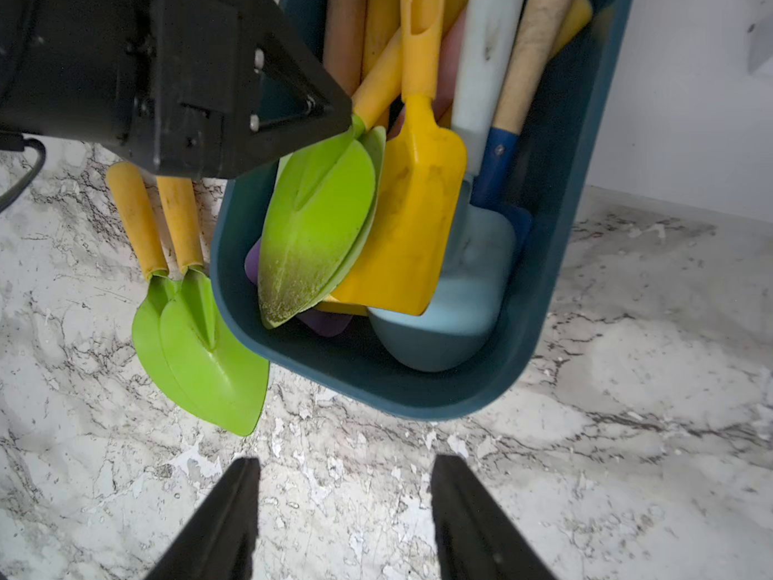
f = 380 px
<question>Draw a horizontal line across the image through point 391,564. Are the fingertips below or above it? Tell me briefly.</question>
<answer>In the image, the fingertips are above point 391,564.</answer>
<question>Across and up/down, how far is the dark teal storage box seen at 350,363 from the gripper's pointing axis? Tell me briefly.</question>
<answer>The gripper should go 0.007 m right and 0.039 m down.</answer>
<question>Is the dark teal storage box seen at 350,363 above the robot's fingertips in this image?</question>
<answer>Yes.</answer>
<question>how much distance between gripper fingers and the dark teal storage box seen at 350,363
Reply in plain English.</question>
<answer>Distance from the fingertips to the dark teal storage box seen at 350,363: 0.098 m.</answer>
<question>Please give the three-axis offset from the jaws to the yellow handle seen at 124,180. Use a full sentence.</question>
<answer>The end effector reaches the yellow handle seen at 124,180 with its fingertips after moving 0.168 m left, 0.015 m up and 0.227 m forward.</answer>
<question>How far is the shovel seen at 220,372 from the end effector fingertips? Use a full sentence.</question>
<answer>The distance from the fingertips to the shovel seen at 220,372 is 0.171 m.</answer>
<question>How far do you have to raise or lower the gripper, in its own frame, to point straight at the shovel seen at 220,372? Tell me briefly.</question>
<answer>It's 0.079 m down.</answer>
